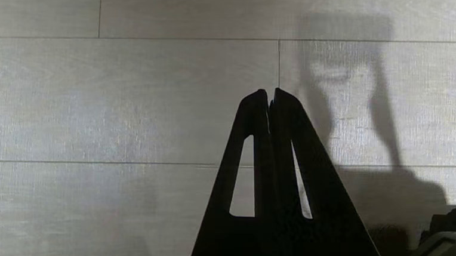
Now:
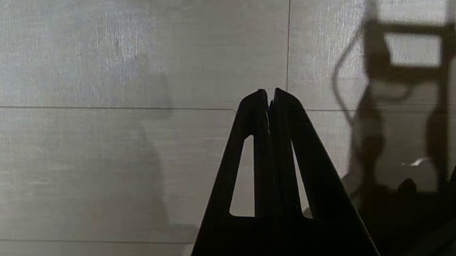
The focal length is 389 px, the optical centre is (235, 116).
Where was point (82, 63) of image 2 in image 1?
[105, 124]
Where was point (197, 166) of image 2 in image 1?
[200, 216]
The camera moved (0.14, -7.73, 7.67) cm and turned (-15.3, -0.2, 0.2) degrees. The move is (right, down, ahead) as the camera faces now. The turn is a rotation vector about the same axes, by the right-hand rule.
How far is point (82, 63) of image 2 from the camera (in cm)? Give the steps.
Match in image 1: (105, 124)
Lens distortion: small
With the camera's turn undone = (105, 124) rotated by (15.3, 0.2, -0.2) degrees = (102, 19)
Parallax in y = 19 - 63 = -44 px
Pixels from centre = 19 - 116 = -97 px
Depth = (focal length * move down - pixels from centre * move ahead) / parallax = (389 * (-7.73) - (-97) * 7.67) / (-44) = (-3006.97 - (-743.99)) / (-44) = -2262.98 / (-44) = 51.4 cm
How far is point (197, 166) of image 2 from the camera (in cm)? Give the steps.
Match in image 1: (200, 216)
Lens distortion: small
With the camera's turn undone = (200, 216) rotated by (15.3, 0.2, -0.2) degrees = (203, 110)
Parallax in y = 110 - 166 = -56 px
Pixels from centre = 110 - 116 = -6 px
Depth = (focal length * move down - pixels from centre * move ahead) / parallax = (389 * (-7.73) - (-6) * 7.67) / (-56) = (-3006.97 - (-46.02)) / (-56) = -2960.95 / (-56) = 52.9 cm
